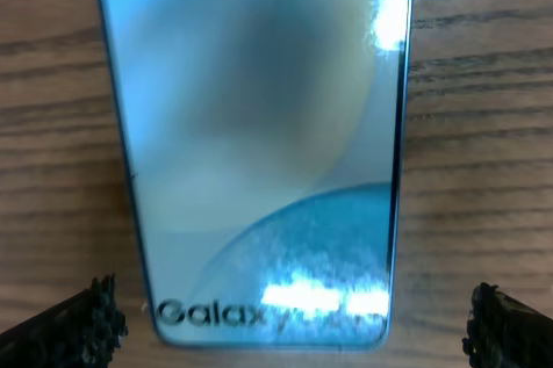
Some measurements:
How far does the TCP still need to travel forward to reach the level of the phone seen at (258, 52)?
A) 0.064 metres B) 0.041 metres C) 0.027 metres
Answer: C)
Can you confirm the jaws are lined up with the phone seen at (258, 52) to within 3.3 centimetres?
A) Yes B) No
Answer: B)
